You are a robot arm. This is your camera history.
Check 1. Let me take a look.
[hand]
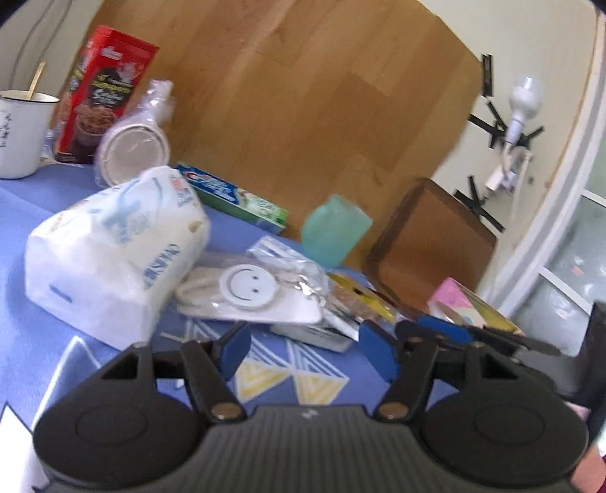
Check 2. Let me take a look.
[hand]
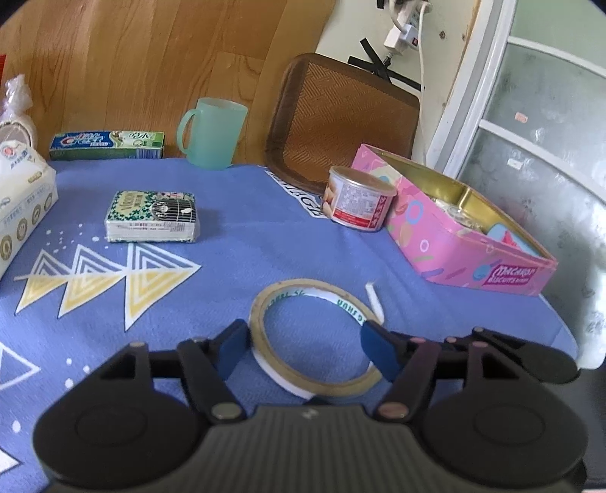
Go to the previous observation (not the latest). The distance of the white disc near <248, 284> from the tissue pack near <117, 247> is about 10.9 centimetres.
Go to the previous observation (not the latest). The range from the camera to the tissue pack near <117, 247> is 11.8 centimetres.
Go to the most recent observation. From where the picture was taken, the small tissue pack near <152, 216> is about 19.0 centimetres away.
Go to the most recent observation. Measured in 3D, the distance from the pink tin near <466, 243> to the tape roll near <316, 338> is 18.5 centimetres.
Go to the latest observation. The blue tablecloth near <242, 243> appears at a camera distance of 23.5 centimetres.
